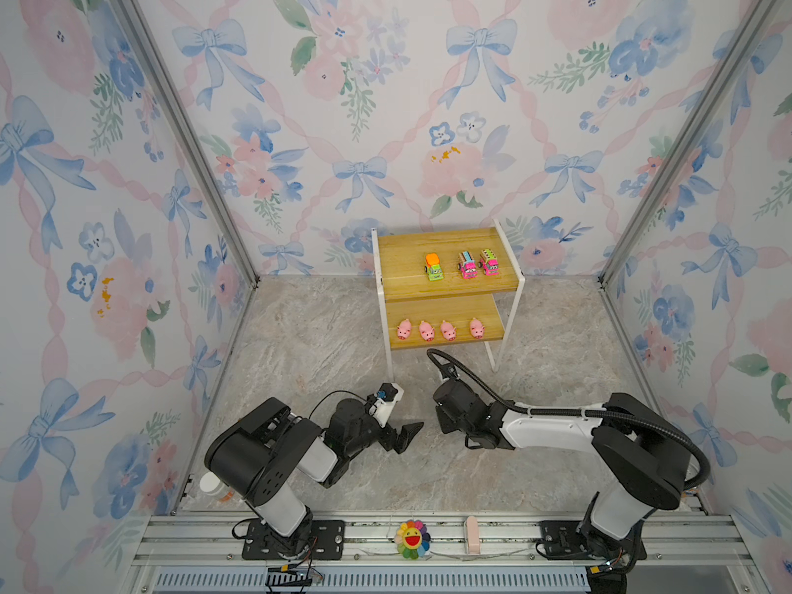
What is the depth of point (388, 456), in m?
0.87
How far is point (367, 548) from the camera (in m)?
0.75
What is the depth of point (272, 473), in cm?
46.1
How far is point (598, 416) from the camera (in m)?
0.51
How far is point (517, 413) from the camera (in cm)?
62.5
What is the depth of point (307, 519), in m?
0.67
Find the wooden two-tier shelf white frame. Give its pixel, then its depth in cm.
(450, 286), 75.3 cm
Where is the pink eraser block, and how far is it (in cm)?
(473, 543), 72.7 cm
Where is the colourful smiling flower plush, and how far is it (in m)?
(413, 537), 0.752 m
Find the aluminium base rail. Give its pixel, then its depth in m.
(509, 562), 0.737 m
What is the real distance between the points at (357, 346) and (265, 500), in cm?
60.6
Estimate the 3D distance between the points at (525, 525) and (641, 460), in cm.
42.5
